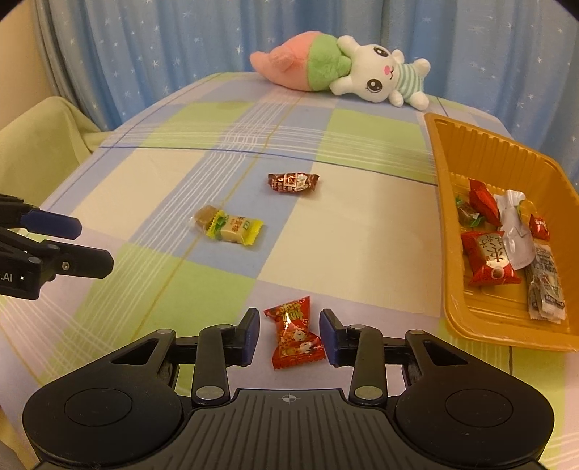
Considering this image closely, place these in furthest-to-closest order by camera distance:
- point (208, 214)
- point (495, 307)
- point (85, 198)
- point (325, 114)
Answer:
point (325, 114)
point (85, 198)
point (208, 214)
point (495, 307)

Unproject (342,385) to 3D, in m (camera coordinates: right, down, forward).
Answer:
(0.035, 0.086, 0.156)

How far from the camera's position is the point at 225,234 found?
23.2 cm

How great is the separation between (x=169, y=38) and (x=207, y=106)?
511mm

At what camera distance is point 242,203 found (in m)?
0.269

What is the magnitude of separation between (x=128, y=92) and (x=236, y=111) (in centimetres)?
82.7

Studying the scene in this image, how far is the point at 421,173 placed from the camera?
293 mm

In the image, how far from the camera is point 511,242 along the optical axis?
0.620 feet

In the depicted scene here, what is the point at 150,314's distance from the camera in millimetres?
192

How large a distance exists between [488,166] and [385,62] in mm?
273

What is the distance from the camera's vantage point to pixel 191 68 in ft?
2.347

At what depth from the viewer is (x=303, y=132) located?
361 mm

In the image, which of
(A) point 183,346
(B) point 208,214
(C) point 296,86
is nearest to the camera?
(A) point 183,346

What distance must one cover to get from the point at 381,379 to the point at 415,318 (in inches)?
5.48

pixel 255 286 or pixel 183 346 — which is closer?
pixel 183 346

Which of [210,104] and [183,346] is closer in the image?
[183,346]

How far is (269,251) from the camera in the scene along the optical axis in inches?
9.02

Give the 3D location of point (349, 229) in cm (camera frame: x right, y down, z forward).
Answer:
(5.5, -1.8, 24.0)

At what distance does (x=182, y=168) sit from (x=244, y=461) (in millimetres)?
342

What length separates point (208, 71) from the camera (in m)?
0.711

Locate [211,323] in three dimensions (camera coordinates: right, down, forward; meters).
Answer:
(-0.056, 0.054, 0.188)

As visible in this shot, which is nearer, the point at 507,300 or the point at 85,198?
the point at 507,300

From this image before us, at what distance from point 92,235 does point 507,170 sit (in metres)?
0.514
